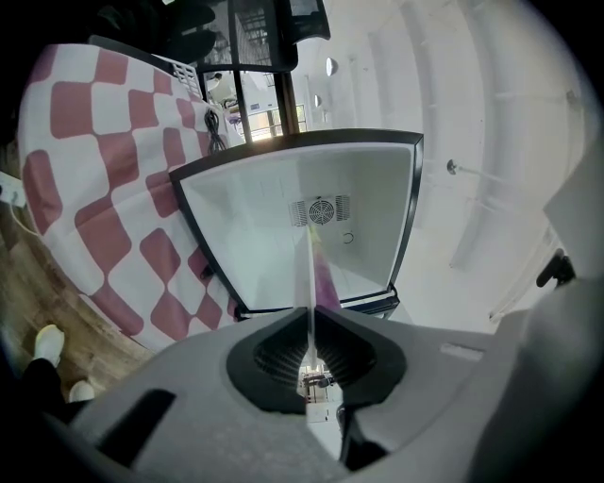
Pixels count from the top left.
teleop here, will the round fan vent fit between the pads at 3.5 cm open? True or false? false
